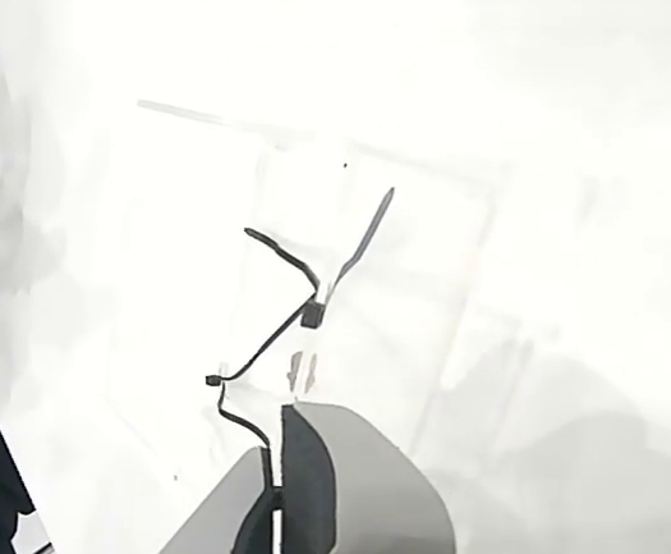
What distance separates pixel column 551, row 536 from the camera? 5.1 in.
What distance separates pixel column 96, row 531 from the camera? 12.2 in.
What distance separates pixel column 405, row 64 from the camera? 6.5 in.
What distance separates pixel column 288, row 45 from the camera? 7.8 in.
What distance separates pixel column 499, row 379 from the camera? 5.6 in.
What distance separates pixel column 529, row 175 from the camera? 5.5 in.
